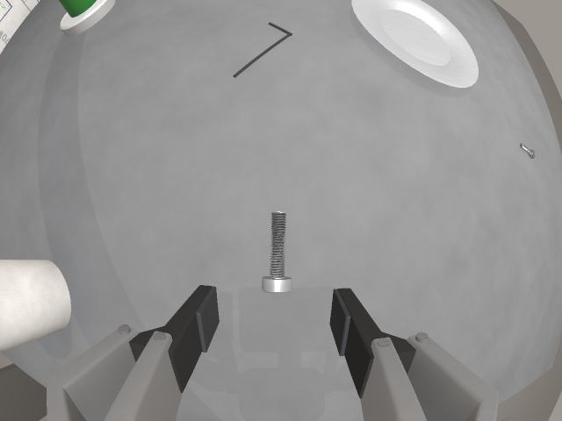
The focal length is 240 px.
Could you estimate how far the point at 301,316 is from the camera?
0.16m

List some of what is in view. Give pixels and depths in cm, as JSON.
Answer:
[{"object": "plate", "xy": [420, 39], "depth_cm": 20.3}, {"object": "hex key", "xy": [267, 50], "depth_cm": 18.3}, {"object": "bolt", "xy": [277, 266], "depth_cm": 14.7}]

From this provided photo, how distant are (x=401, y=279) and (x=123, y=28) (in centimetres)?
38.5

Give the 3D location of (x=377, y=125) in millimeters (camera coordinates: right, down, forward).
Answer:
(79, -70, 181)

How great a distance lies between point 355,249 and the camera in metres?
0.17

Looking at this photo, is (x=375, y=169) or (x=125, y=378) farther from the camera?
(x=375, y=169)

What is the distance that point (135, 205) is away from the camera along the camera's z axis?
0.520 ft

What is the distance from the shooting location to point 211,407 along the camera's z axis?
13.9 cm

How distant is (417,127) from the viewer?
0.607ft

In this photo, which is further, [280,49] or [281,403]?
[280,49]

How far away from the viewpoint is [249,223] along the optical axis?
0.16 meters

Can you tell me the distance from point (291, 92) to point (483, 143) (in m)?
0.21

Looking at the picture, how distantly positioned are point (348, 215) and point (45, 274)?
24.5cm

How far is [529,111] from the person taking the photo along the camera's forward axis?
0.22 metres

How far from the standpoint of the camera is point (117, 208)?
6.18 inches

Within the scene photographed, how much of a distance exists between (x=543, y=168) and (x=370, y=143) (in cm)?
31.5

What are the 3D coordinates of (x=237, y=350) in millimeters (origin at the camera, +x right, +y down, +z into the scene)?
(-30, 98, 149)

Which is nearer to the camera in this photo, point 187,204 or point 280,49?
point 187,204
